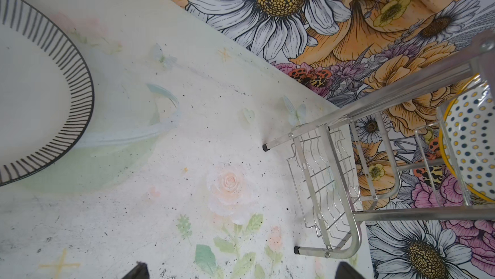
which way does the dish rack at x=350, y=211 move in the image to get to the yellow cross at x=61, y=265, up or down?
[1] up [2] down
2
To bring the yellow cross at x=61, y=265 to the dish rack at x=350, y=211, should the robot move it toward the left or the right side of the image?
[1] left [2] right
2
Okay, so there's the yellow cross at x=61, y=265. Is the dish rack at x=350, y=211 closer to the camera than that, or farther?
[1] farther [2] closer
1
